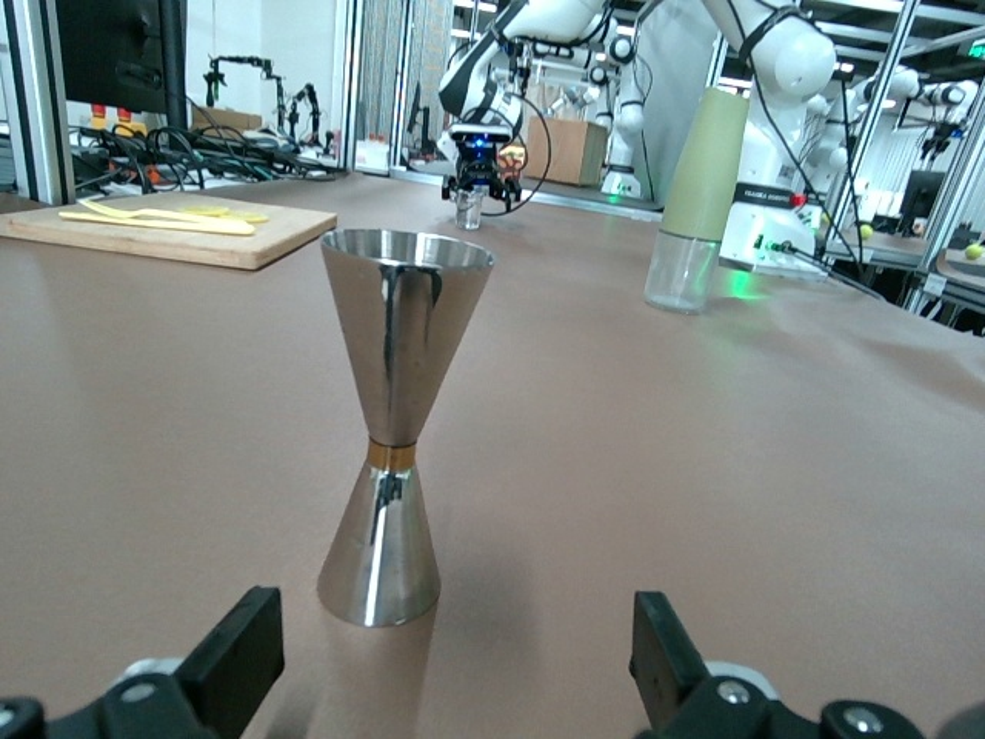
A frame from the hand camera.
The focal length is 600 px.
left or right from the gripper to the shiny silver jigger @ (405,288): Left
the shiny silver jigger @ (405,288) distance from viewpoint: 14.4 cm
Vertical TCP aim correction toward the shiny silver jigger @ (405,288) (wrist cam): Up
